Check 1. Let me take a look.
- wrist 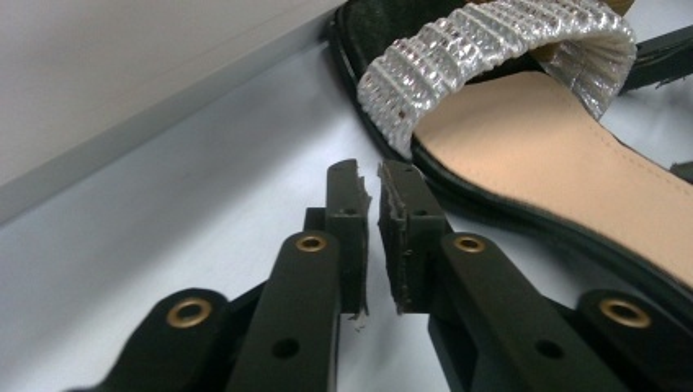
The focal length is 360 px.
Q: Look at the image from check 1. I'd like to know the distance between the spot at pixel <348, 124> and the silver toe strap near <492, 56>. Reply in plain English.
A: I get 0.056 m.
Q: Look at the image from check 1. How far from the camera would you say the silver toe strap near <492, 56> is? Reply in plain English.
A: It's roughly 0.108 m from the lens.
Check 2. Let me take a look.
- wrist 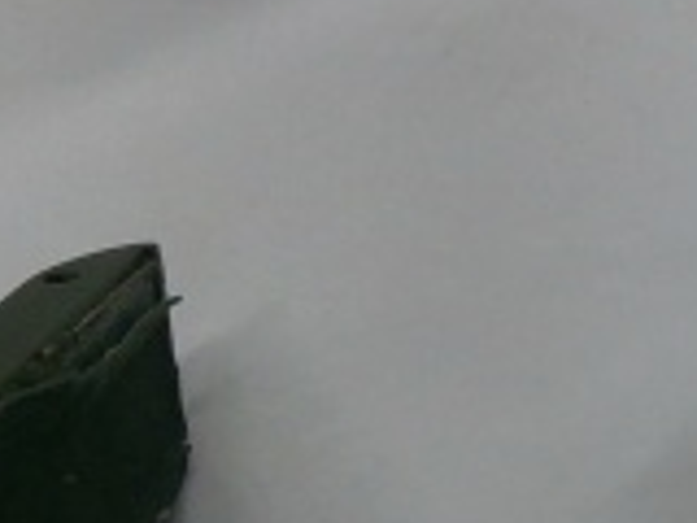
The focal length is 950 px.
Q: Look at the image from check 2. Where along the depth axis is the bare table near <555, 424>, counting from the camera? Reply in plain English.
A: Estimated at 0.100 m.
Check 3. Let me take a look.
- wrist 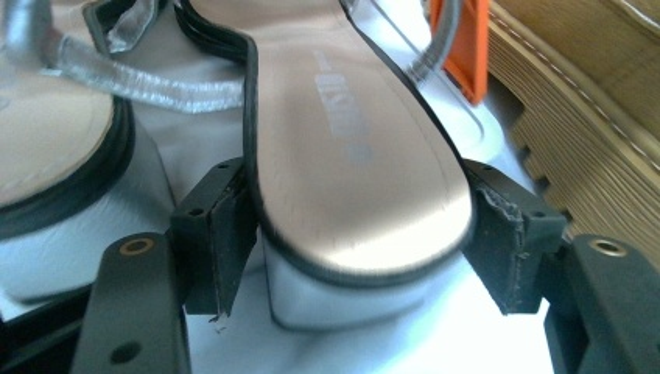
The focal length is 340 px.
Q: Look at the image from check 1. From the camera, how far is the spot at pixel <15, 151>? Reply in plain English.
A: Estimated at 0.101 m.
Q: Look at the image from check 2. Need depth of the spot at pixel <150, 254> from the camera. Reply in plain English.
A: Depth: 0.091 m.
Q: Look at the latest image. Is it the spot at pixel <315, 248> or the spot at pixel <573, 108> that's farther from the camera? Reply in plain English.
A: The spot at pixel <573, 108> is further away.
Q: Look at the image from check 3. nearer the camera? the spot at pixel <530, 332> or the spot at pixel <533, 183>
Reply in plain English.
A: The spot at pixel <530, 332>, I think.
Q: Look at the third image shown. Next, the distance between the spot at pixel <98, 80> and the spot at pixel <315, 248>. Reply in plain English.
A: Around 0.075 m, point to point.
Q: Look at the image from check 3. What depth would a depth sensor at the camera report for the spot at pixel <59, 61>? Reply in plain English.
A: Somewhere near 0.090 m.
